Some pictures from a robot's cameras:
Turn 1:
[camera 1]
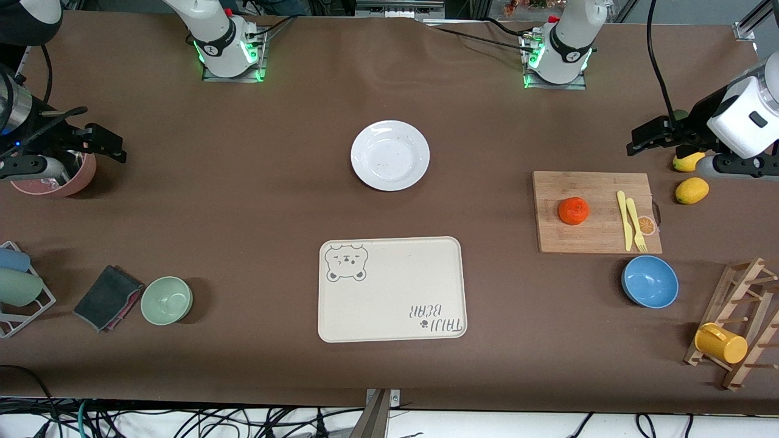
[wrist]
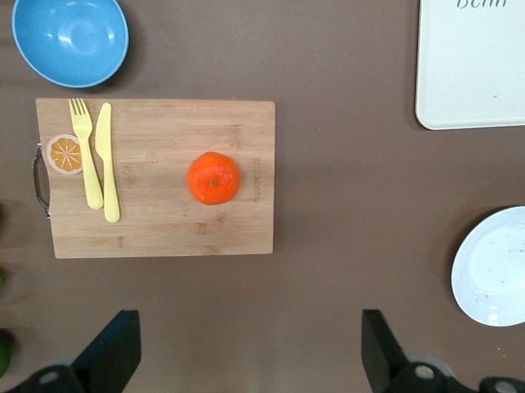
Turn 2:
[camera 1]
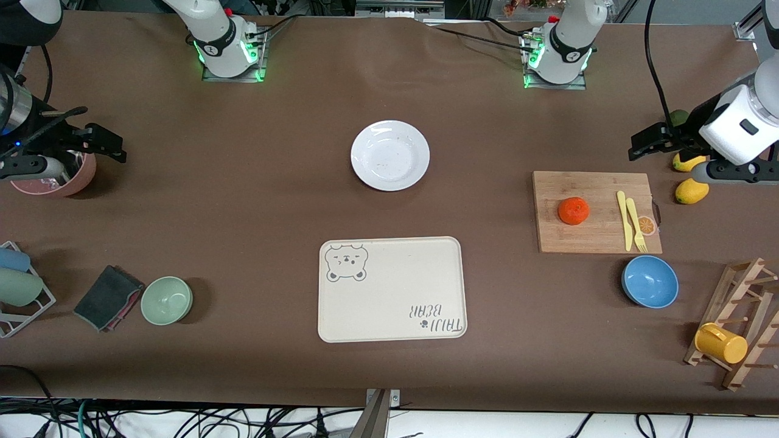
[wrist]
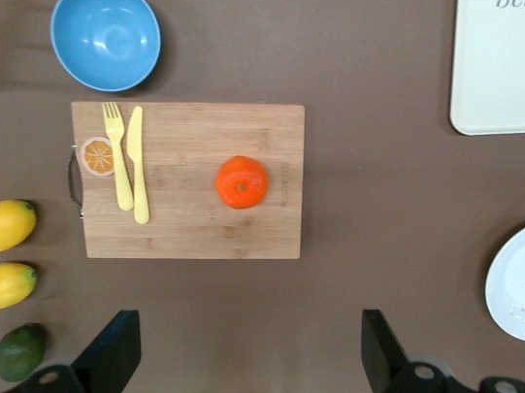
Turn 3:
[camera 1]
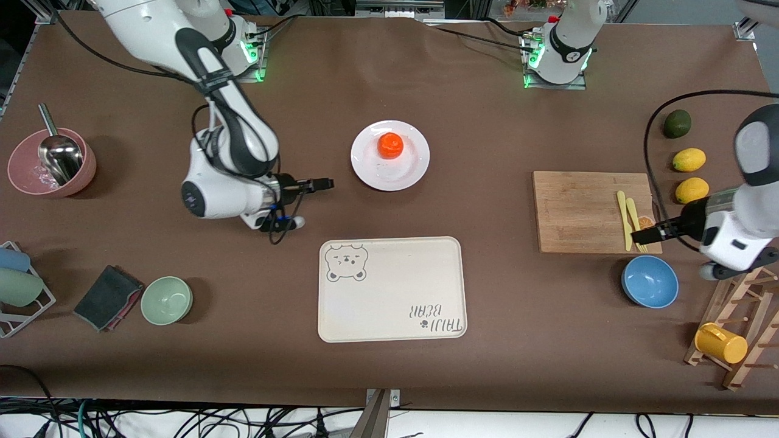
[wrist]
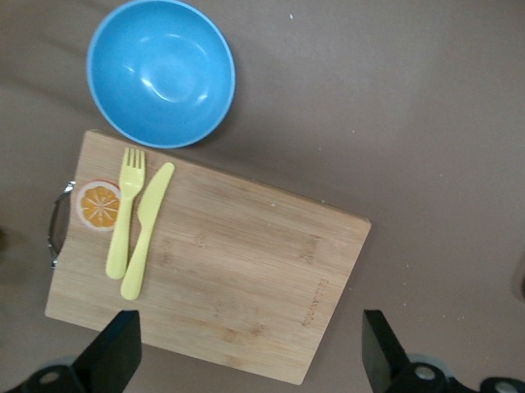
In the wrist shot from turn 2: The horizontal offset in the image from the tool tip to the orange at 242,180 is 3.5 cm to the left.
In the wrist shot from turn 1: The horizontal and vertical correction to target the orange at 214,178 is 7.2 cm to the left and 3.0 cm up.
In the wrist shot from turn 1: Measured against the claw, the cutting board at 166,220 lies left.
